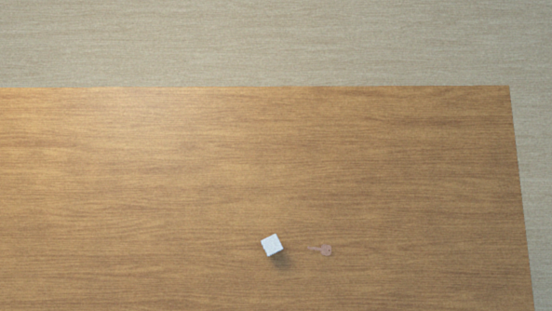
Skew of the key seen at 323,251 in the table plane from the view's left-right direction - 8°
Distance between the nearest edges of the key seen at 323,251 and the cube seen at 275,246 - 6 centimeters
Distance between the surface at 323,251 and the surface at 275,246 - 12 centimeters
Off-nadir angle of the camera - 15°
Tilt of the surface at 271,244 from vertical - 90°
